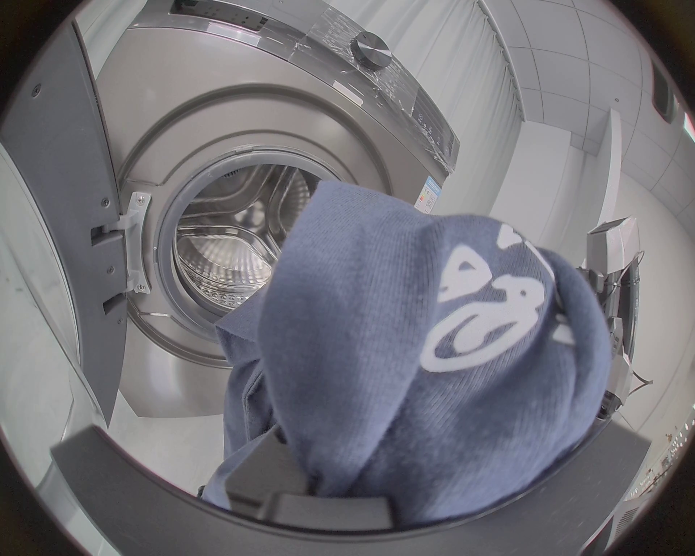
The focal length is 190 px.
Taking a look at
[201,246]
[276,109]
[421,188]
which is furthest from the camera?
[201,246]

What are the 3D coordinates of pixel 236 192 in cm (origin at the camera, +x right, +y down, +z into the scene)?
(-27.6, -21.3, 40.5)

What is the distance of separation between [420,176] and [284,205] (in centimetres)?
35.9

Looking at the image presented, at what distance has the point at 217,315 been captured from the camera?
30.0 centimetres

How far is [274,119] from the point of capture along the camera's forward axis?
0.548 feet

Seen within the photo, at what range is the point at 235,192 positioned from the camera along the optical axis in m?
0.403

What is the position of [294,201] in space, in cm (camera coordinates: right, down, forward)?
(-14.8, -21.3, 49.6)

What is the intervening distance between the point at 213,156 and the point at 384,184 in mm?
248

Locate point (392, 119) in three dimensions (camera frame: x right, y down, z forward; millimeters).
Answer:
(67, -233, 224)

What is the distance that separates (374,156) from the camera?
0.252 metres

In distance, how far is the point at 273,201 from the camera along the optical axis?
1.528 feet

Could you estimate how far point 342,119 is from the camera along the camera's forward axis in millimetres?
200

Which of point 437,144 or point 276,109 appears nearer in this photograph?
point 276,109

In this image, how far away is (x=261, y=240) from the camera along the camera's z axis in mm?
513

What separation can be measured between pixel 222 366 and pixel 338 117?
44.5cm

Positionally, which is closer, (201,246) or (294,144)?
(294,144)

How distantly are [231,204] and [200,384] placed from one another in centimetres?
41.9

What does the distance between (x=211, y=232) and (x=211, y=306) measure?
0.248m

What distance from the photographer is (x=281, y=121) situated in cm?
17.2

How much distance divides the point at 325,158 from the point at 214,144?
0.137m

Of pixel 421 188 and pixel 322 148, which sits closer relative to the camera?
pixel 322 148

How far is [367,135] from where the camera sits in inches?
8.88

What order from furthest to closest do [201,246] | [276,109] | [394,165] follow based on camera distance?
1. [201,246]
2. [394,165]
3. [276,109]
